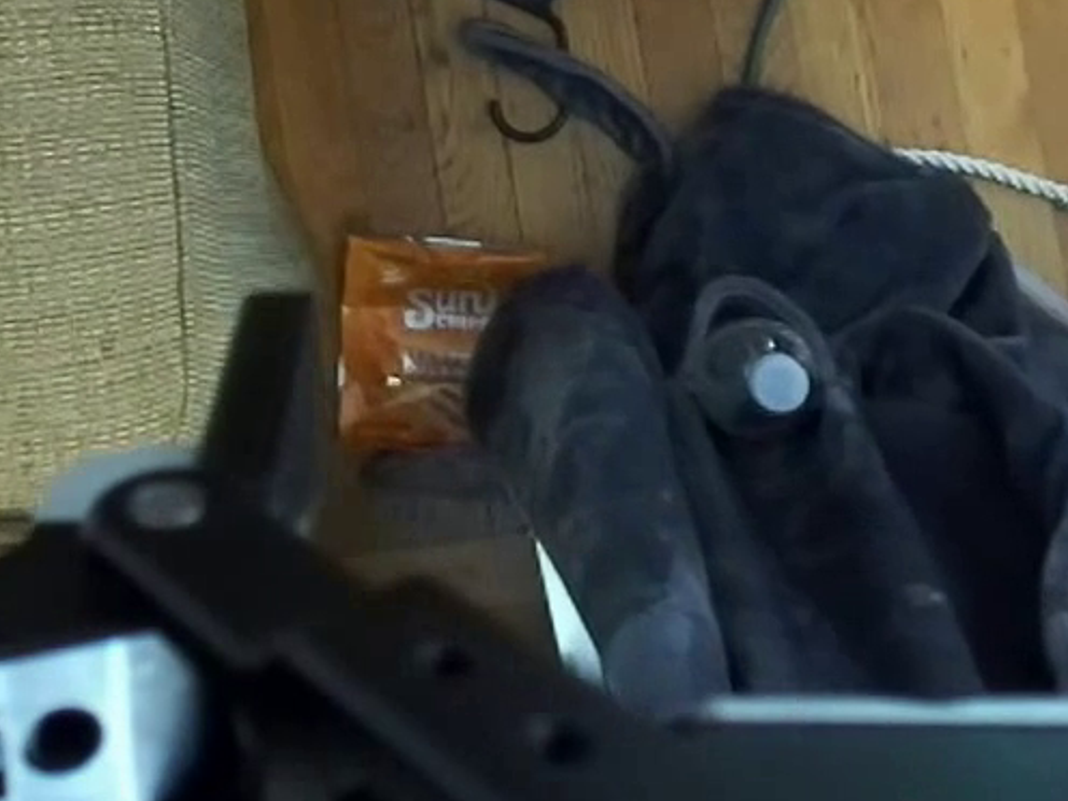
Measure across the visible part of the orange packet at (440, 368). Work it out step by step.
True span ≈ 14.1 cm
Edge pixels: (438, 447), (444, 240)
Span in the image = √((444 - 438)² + (447 - 240)²) = 207 px
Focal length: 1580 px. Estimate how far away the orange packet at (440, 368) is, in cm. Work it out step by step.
Distance from the camera = focal length · true span / span in the image = 1580 · 14.1 / 207 = 107.6 cm
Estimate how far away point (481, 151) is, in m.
1.095
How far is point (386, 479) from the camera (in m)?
1.081
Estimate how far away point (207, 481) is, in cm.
11.8
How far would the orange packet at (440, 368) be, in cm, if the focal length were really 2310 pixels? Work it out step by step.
Distance from the camera = focal length · true span / span in the image = 2310 · 14.1 / 207 = 157.3 cm
